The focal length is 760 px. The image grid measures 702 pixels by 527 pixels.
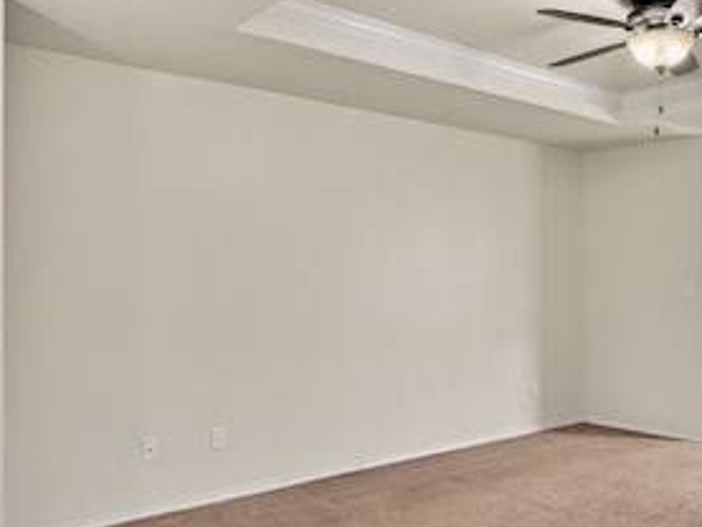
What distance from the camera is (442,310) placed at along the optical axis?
5.55 m

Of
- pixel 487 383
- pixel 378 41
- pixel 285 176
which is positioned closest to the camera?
pixel 378 41

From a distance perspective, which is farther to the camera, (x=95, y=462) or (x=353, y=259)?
(x=353, y=259)

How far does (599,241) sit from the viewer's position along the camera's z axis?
624 cm

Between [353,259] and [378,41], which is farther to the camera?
[353,259]

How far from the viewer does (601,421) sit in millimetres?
6206

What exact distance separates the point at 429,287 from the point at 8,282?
2567 millimetres

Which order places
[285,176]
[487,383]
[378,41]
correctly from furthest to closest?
1. [487,383]
2. [285,176]
3. [378,41]

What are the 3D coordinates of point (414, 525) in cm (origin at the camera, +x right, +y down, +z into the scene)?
(35, 137, 400)

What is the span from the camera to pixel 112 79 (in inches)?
171

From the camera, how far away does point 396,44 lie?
410 centimetres

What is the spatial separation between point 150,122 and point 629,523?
132 inches

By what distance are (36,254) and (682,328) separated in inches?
170

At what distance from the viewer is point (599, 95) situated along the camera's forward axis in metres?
5.03

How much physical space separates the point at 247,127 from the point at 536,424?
328cm

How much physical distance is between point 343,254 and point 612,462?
2.32m

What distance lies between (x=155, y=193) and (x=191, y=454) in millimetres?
1461

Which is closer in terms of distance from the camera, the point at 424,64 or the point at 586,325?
the point at 424,64

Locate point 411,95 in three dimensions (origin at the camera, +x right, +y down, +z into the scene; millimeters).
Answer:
(388, -1011, 4592)

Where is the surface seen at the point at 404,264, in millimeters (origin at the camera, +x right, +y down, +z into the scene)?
(398, 9, 5340)

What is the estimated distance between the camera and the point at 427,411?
18.0 ft

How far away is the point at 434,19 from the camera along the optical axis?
12.6 feet

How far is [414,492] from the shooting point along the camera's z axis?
15.0 feet
